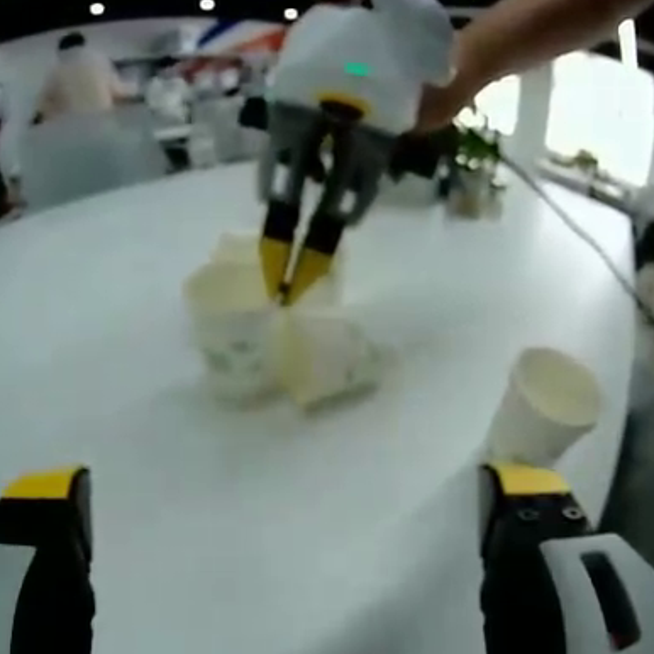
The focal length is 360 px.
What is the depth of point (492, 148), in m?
0.639
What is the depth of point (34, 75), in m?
2.927
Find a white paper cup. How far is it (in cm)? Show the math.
Position in the image: (222, 288)
Opposite edges: (220, 263), (250, 396)
Size in pixels = √((250 - 220)² + (396 - 263)²) = 136 px
Real size ≈ 10.9 cm
Distance = focal length × real size / size in pixels = 360 × 10.9 / 136 = 28.9 cm
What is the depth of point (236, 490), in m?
0.222
